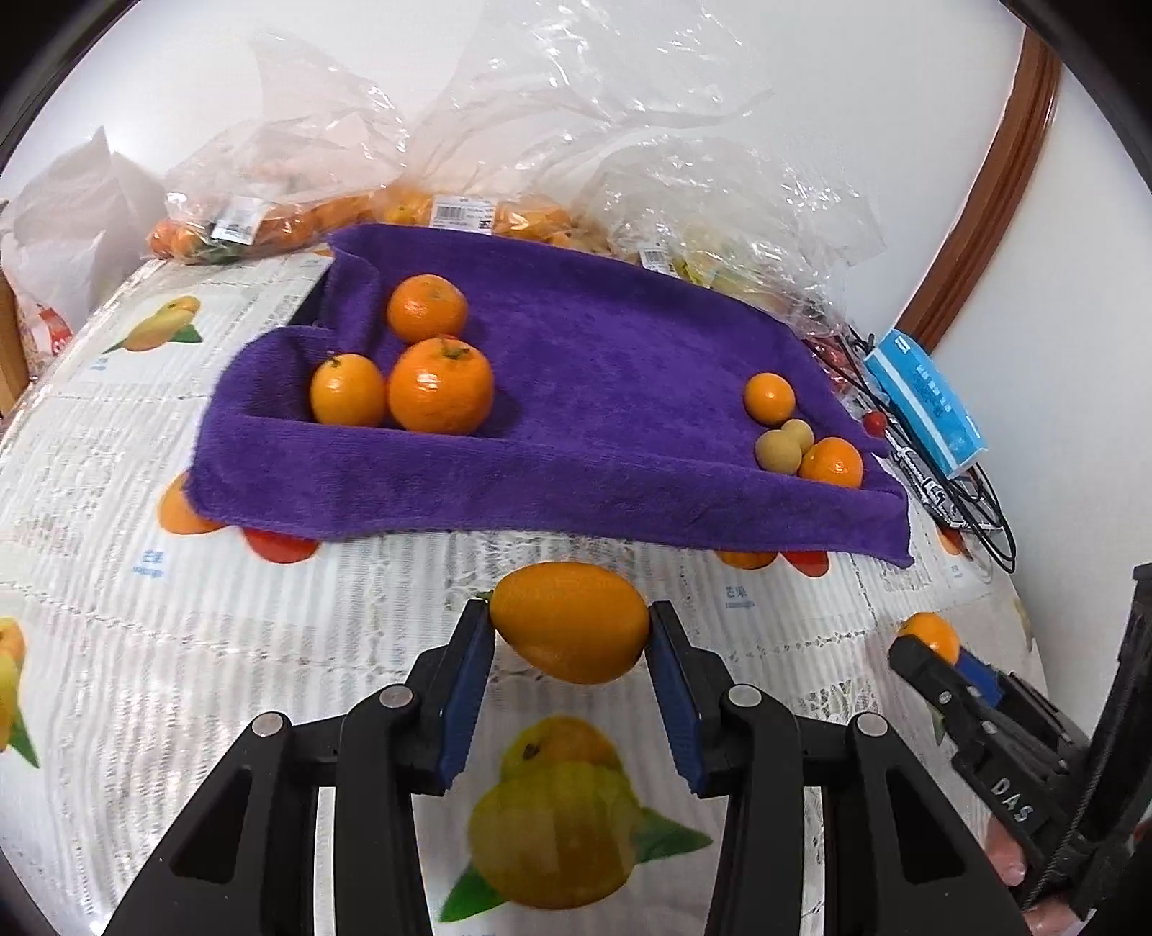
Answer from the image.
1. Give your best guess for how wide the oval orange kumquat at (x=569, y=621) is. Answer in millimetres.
40
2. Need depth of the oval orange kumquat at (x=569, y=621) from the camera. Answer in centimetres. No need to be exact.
11
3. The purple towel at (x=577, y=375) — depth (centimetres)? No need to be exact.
24
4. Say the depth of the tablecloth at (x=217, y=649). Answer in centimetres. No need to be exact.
11
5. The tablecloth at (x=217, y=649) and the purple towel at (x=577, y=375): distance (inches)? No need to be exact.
8
